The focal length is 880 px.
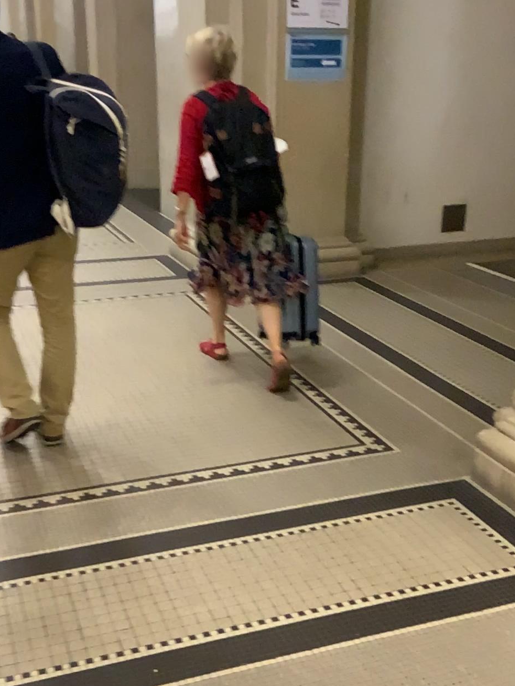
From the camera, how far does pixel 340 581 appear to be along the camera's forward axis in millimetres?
2598

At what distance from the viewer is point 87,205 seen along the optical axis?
10.2ft

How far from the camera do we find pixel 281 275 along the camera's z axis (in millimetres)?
4102

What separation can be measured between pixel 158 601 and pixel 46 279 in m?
1.44

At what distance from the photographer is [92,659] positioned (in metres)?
2.23

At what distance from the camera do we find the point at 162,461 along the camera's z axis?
132 inches

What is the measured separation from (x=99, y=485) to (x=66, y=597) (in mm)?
695

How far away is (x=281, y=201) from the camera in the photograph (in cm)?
450

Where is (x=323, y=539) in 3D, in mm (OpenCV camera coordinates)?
(214, 640, 2838)

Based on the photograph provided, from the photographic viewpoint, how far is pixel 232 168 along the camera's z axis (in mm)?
3859

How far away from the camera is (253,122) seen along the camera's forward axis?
153 inches

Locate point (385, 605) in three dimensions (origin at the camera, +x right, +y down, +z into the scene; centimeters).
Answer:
(36, 75, 247)

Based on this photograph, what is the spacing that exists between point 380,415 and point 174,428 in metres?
0.90

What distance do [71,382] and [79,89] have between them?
1141mm

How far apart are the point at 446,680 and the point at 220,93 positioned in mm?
2671

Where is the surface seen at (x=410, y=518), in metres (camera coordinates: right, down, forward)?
(0.52, 0.60, 2.97)

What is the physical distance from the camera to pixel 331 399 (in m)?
3.99
